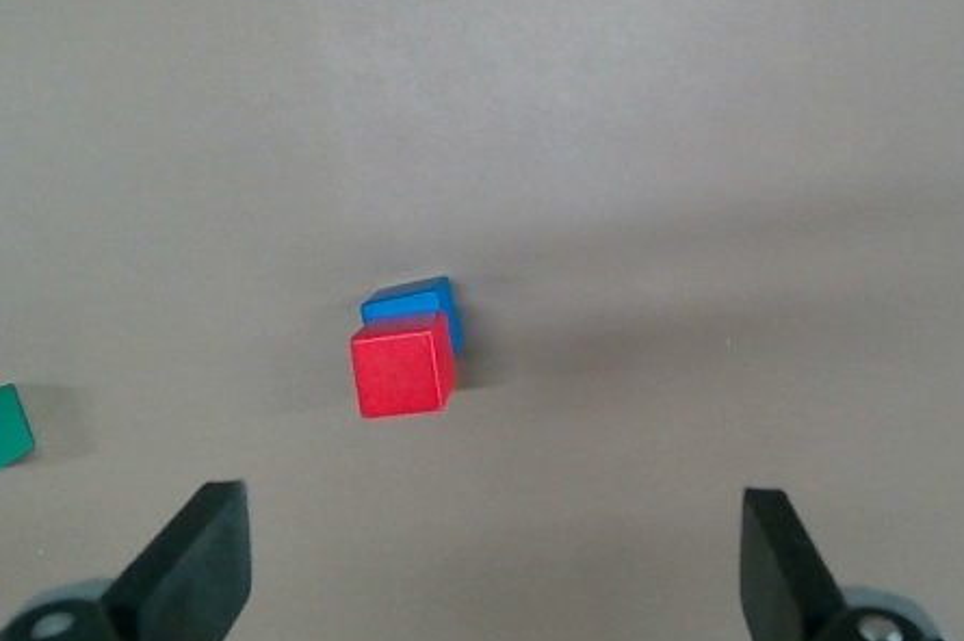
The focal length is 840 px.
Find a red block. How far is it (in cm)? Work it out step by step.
Location: (406, 364)
Edges: (356, 372), (454, 358)
Size in the image = sqrt((454 - 356)^2 + (372 - 358)^2) = 99 px
True size ≈ 6.0 cm
Depth = focal length * true size / size in the image = 840 * 6.0 / 99 = 50.9 cm
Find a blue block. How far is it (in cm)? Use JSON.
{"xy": [425, 295], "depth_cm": 52.9}
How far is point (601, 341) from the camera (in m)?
0.574
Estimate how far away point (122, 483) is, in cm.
59.6
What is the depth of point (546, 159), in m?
0.563
